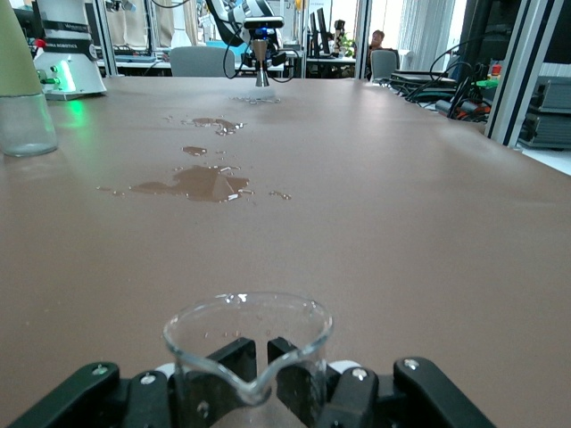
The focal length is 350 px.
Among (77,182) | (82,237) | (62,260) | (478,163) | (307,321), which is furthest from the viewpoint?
(478,163)

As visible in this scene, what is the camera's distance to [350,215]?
13.94 inches

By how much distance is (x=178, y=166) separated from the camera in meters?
0.48

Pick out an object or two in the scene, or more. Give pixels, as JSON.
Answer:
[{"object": "beaker", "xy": [248, 342]}]

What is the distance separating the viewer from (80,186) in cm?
40.5

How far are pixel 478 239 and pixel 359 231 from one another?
0.11 m

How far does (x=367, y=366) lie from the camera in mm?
190

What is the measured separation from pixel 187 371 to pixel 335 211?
0.27 m

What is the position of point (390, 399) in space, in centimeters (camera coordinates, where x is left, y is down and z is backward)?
(-2.9, 5.3, -9.8)

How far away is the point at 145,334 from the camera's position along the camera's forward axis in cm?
20.6

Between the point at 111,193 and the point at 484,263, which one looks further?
the point at 111,193

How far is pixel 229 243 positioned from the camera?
30.1 centimetres

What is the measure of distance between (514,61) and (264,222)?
50.1 cm

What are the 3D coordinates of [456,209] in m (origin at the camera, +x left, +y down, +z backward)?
(-0.183, -0.006, -0.372)

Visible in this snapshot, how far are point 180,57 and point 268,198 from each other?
91.92 inches

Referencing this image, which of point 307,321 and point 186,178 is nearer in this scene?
point 307,321

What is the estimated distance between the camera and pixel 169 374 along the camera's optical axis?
116 millimetres

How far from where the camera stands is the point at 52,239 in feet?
0.98
